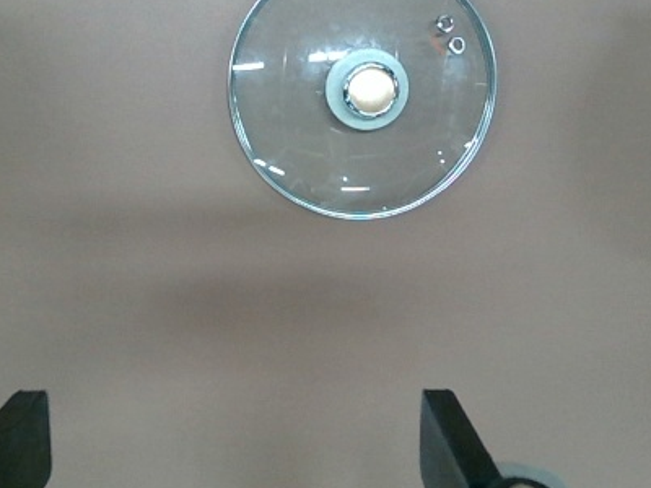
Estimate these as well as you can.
Is the gripper going to be short of the lid at pixel x=363, y=65 even after moving 70 centimetres in the direction it points?
no
Tell me the up/down offset of the lid at pixel x=363, y=65 relative to the end effector's line of sight in the wrist image. Roughly is fine.
up by 11 centimetres
Should you shift left or right to be lined up with the lid at pixel x=363, y=65?
right
